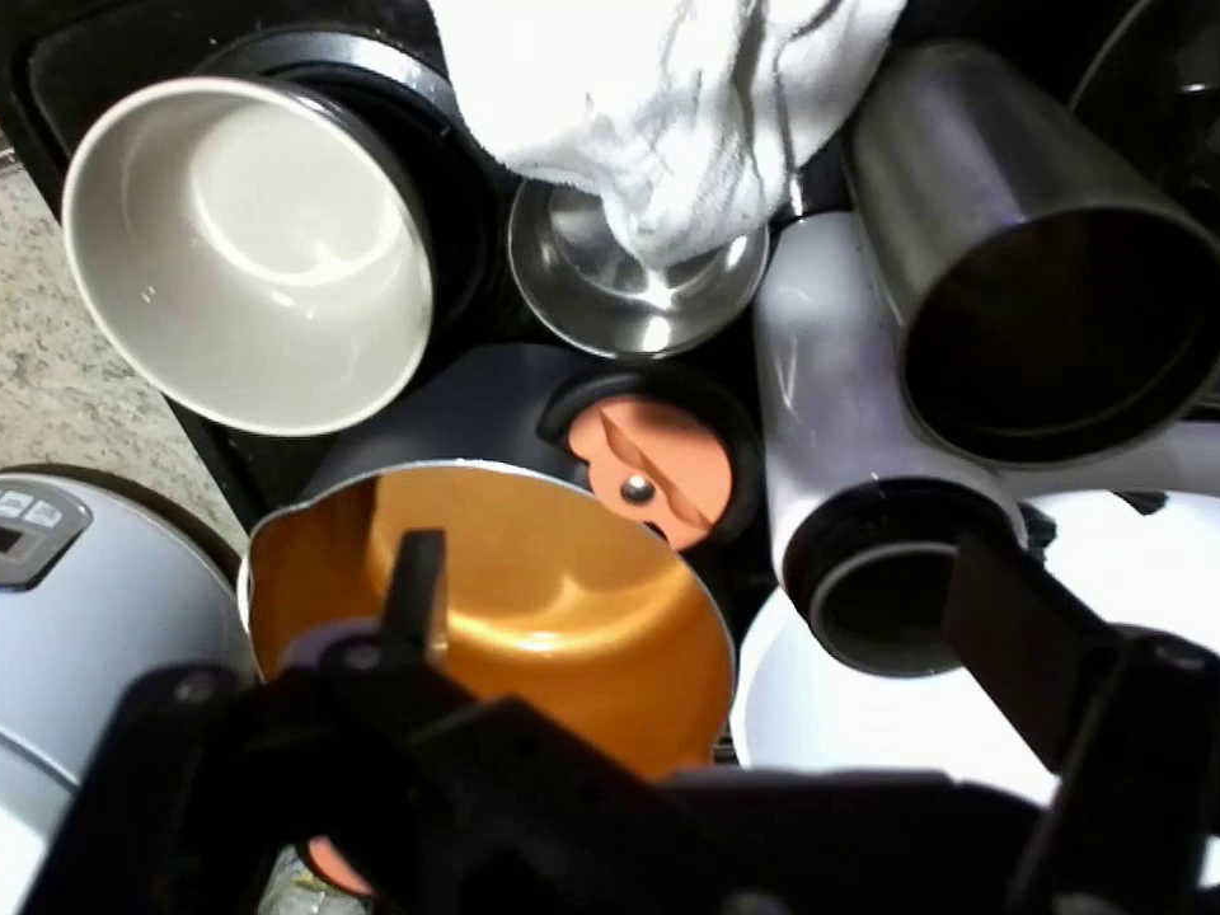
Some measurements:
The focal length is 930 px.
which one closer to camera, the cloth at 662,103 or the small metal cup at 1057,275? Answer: small metal cup
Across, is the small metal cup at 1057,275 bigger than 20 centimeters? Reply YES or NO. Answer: NO
